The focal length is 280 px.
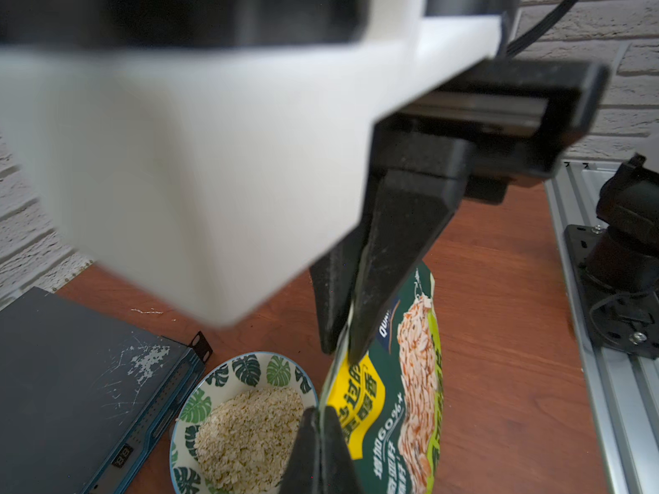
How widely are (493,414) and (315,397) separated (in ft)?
0.565

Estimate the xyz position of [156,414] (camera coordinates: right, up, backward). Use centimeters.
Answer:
(-16.5, -14.9, -25.9)

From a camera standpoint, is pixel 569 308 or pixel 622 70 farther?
pixel 622 70

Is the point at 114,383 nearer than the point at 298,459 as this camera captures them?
No

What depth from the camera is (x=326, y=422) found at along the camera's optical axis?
8.0cm

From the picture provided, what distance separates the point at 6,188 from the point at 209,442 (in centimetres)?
45.3

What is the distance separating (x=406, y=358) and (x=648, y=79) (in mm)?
669

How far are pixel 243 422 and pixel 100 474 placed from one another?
0.375 feet

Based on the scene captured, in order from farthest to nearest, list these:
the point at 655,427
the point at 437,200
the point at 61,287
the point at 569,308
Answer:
the point at 61,287 > the point at 569,308 > the point at 655,427 > the point at 437,200

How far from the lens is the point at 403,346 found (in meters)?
0.151

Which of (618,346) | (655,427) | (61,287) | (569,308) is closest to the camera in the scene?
(655,427)

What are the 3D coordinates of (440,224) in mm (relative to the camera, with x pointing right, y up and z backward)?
(35, 6, -90)

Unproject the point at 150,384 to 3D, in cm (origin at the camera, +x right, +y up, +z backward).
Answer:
(-17.5, -12.5, -26.6)

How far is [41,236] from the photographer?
437mm

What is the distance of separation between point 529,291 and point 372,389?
346mm

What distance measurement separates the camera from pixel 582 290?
0.359 m

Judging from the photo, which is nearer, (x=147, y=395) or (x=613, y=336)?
(x=147, y=395)

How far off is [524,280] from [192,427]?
1.408 feet

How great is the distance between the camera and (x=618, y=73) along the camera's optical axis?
0.499 meters

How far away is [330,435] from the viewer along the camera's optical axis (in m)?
0.076

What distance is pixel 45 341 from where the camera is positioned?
312 millimetres

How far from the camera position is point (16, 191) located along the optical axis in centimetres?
40.4

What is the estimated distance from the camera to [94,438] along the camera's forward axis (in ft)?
0.773
